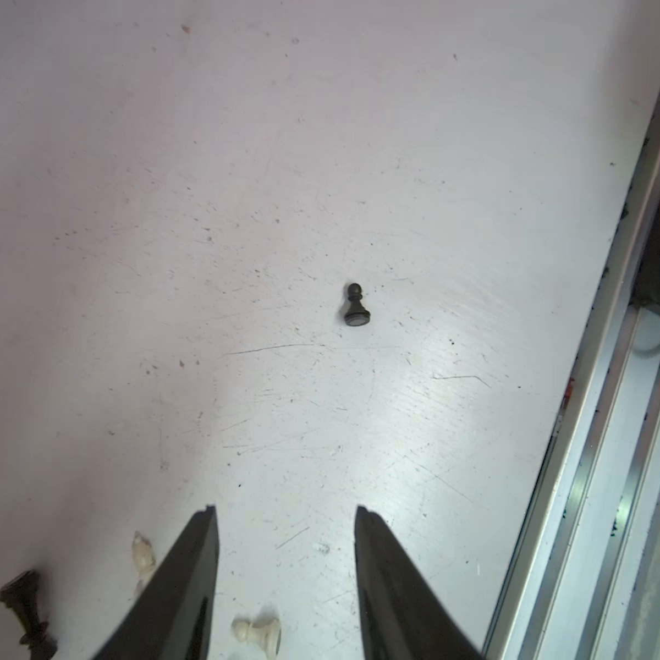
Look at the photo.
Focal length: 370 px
how far sideways is the black pawn at <355, 317> from the tool tip
A) left: 4.3 cm
B) right: 4.3 cm
-> B)
Guess how far the black pawn at <355, 317> is from the lens.
A) 12.4 cm
B) 67.7 cm
C) 38.4 cm
D) 21.8 cm
-> D)
